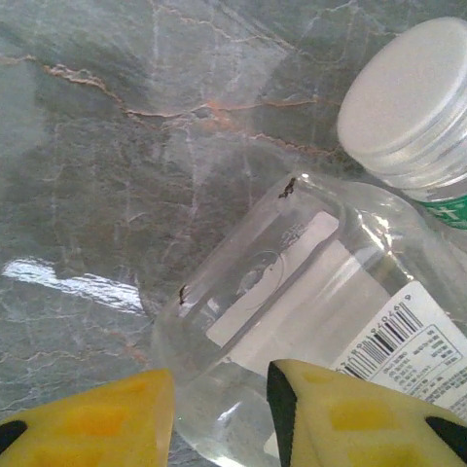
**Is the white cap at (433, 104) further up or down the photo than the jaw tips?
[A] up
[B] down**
[A] up

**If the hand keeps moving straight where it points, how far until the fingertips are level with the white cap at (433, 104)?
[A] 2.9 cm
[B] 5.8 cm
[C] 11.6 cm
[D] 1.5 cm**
[A] 2.9 cm

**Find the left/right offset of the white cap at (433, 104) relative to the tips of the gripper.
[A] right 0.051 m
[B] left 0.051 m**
[A] right 0.051 m

